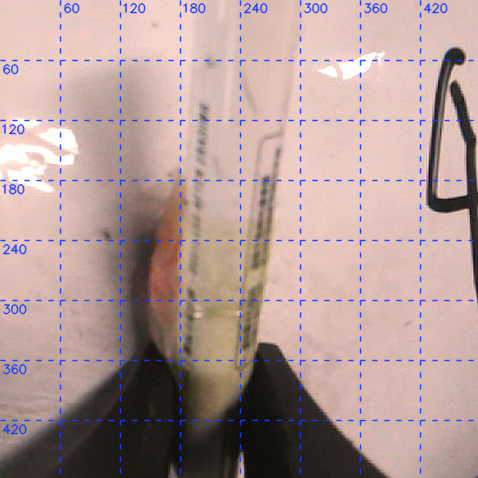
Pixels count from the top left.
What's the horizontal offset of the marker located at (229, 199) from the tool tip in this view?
0.1 inches to the right
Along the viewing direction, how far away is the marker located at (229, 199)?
about 3.5 inches
